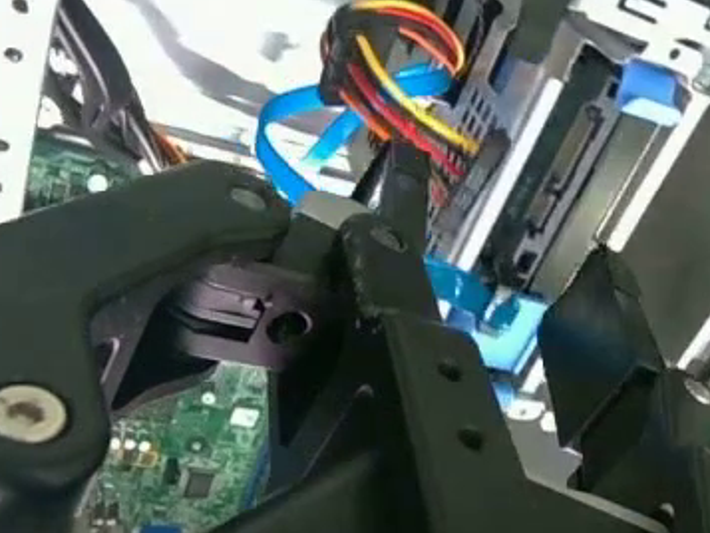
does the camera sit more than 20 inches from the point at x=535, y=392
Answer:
no
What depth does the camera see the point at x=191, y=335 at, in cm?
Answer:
10.5
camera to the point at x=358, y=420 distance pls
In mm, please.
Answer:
91
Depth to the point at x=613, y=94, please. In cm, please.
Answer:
20.3
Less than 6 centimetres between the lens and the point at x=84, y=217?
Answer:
no
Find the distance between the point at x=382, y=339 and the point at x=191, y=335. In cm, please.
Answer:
2.9
